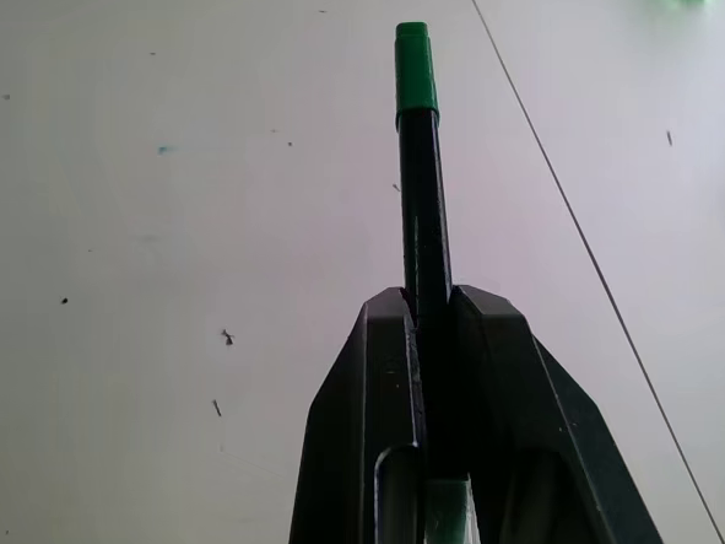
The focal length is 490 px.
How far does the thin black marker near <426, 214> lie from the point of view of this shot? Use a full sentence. The distance between the lens and the thin black marker near <426, 214> is 0.096 m.
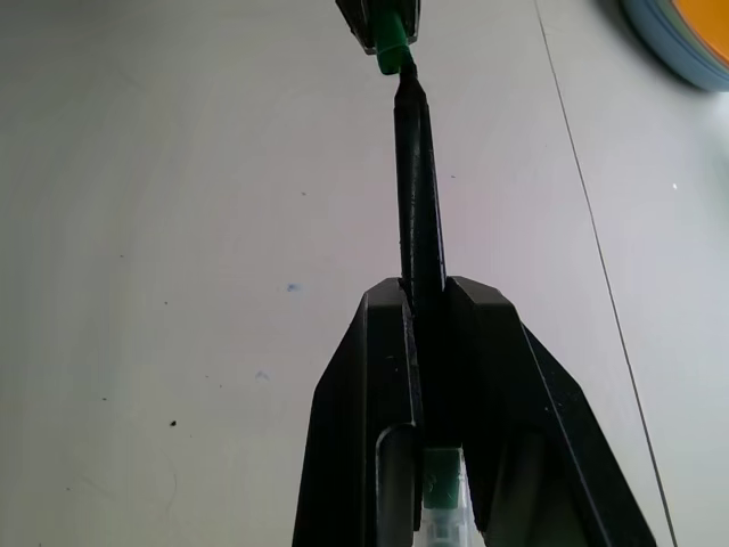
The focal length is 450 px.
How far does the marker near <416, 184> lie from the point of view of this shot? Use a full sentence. The distance between the lens and the marker near <416, 184> is 0.096 m.
